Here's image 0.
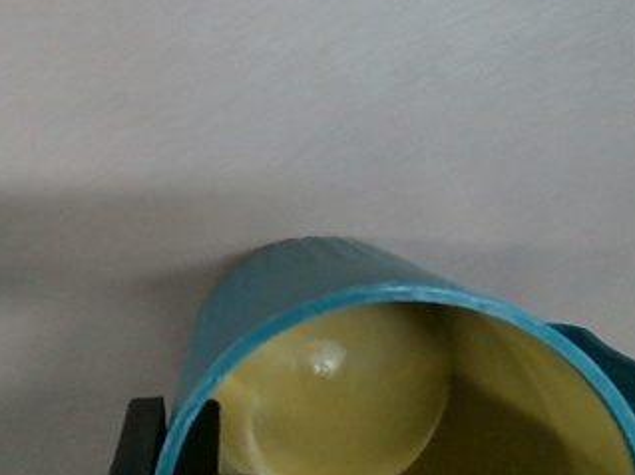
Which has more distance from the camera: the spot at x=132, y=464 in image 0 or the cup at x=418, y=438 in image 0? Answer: the cup at x=418, y=438 in image 0
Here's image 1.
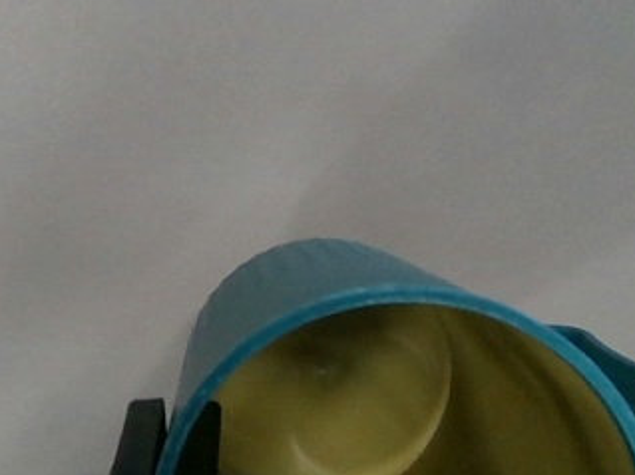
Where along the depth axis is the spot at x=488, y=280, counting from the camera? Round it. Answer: 29 cm
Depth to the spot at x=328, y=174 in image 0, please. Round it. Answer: 21 cm
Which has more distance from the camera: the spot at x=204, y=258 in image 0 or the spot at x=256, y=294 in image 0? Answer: the spot at x=204, y=258 in image 0
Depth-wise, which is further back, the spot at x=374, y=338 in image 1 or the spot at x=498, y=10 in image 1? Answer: the spot at x=498, y=10 in image 1
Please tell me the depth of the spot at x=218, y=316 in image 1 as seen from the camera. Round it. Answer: 16 cm
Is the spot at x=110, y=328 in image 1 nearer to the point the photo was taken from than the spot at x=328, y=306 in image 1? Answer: no
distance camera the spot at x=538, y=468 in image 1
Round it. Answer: 16 cm
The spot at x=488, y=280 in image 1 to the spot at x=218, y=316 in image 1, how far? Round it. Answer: 15 cm
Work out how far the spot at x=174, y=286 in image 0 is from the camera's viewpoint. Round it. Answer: 21 cm
